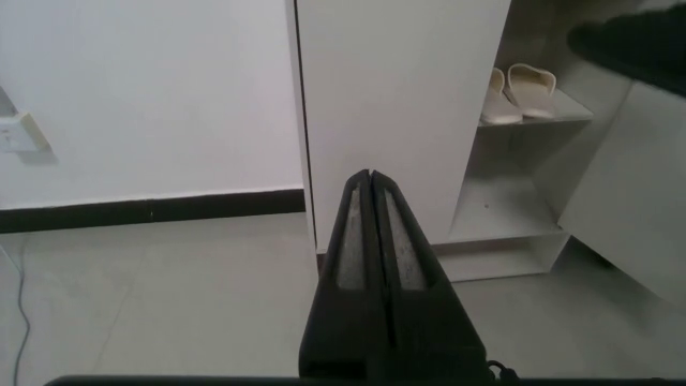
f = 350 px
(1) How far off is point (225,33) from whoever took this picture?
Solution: 61.3 centimeters.
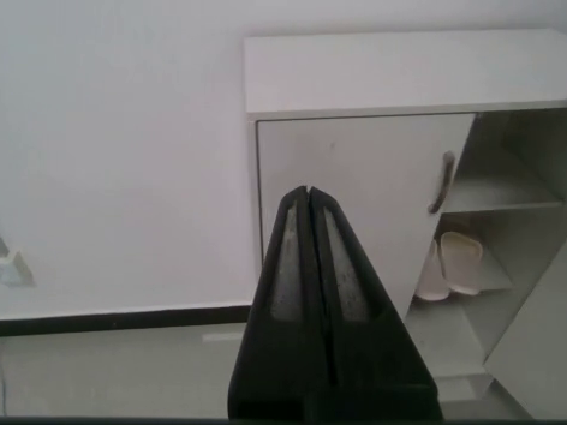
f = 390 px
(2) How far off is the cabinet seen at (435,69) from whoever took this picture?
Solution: 48.6 centimeters.
